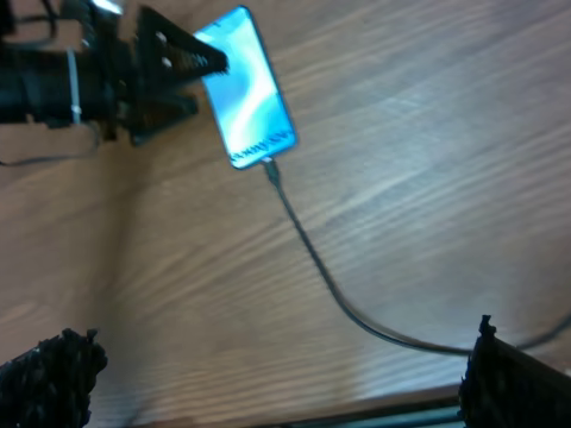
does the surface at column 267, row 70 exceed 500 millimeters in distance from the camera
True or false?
False

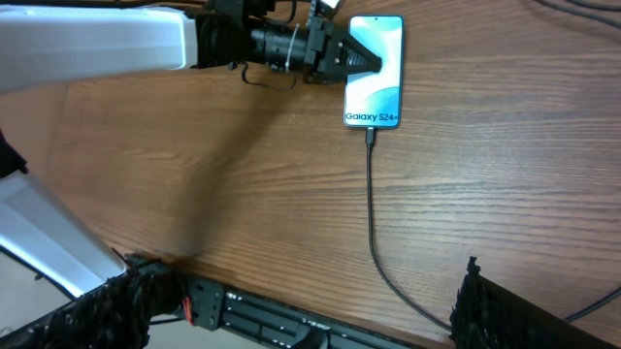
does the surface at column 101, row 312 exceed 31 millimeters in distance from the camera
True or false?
True

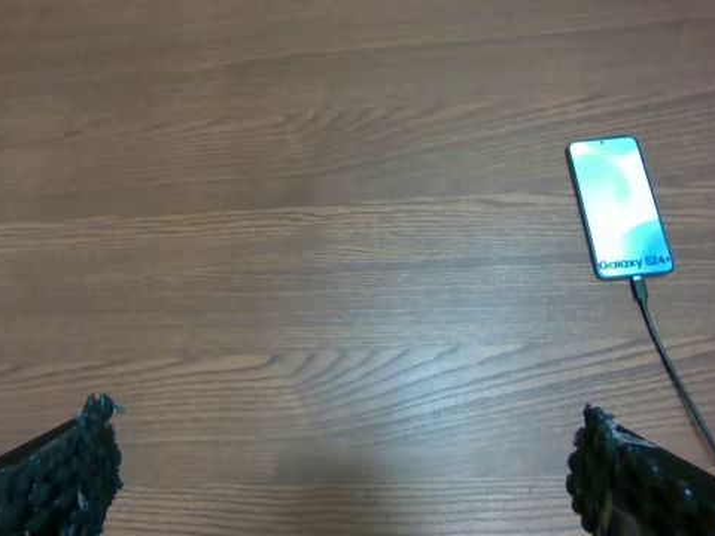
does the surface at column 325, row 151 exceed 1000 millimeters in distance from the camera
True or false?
False

